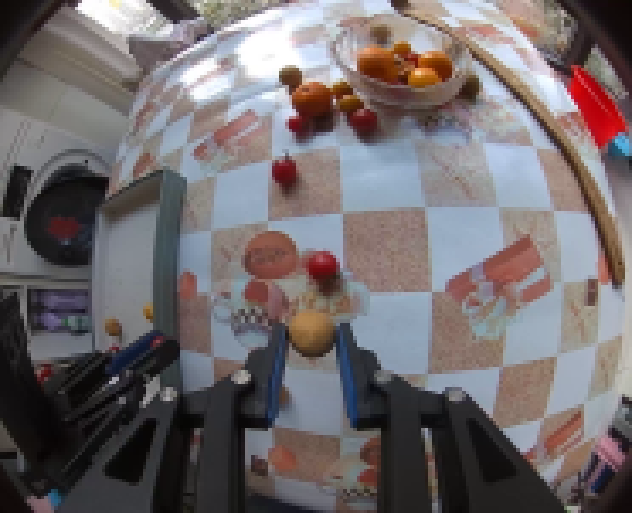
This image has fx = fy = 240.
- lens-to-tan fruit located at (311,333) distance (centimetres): 11.1
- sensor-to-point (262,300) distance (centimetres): 20.5
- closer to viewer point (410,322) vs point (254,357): point (254,357)
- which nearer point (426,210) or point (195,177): point (426,210)
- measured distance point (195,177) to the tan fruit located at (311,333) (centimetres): 23.6
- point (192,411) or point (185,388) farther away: point (185,388)
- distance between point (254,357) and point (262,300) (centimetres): 11.4
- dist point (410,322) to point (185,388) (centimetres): 24.8
